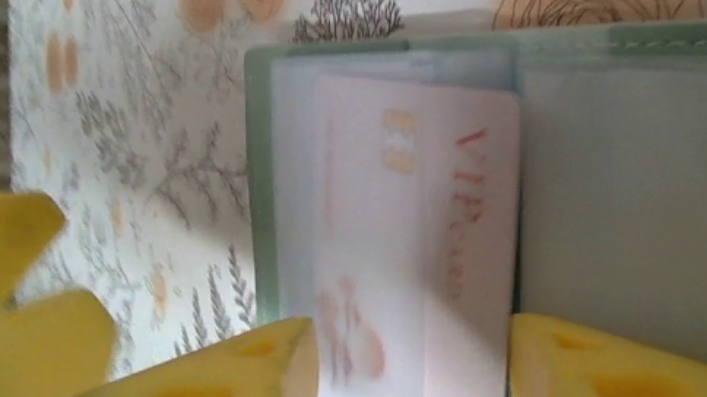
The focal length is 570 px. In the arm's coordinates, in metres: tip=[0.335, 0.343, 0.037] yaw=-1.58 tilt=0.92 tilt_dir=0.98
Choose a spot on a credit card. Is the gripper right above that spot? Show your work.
Credit card: at (418, 243)
Where the gripper would land: (466, 324)
Gap right in the image: about -0.011 m
Gap up in the image: about 0.014 m
Image right, in the arm's axes = (cos(yaw), sin(yaw)) = (cos(-1.58), sin(-1.58)) = (-0.009, -1.000)
Image up, in the arm's axes = (-sin(yaw), cos(yaw)) = (1.000, -0.009)
Move = gap right * image right + gap up * image up = -0.011 * (-0.009, -1.000) + 0.014 * (1.000, -0.009) = (0.014, 0.011) m
New position = tip + move = (0.335, 0.343) + (0.014, 0.011) = (0.349, 0.354) m
Length of the move = sqrt(0.014^2 + 0.011^2) = 0.018 m
Lined up (within 0.02 m)? 0.018 < 0.02, so yes
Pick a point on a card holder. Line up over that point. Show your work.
Card holder: at (681, 199)
Where the gripper would land: (466, 324)
Gap right in the image: about 0.037 m
Gap up in the image: about 0.024 m
Image right, in the arm's axes = (cos(yaw), sin(yaw)) = (cos(-1.58), sin(-1.58)) = (-0.009, -1.000)
Image up, in the arm's axes = (-sin(yaw), cos(yaw)) = (1.000, -0.009)
Move = gap right * image right + gap up * image up = 0.037 * (-0.009, -1.000) + 0.024 * (1.000, -0.009) = (0.024, -0.037) m
New position = tip + move = (0.335, 0.343) + (0.024, -0.037) = (0.359, 0.306) m
Length of the move = sqrt(0.024^2 + (-0.037)^2) = 0.044 m
Lined up before moving (within 0.02 m)? 0.044 >= 0.02, so no
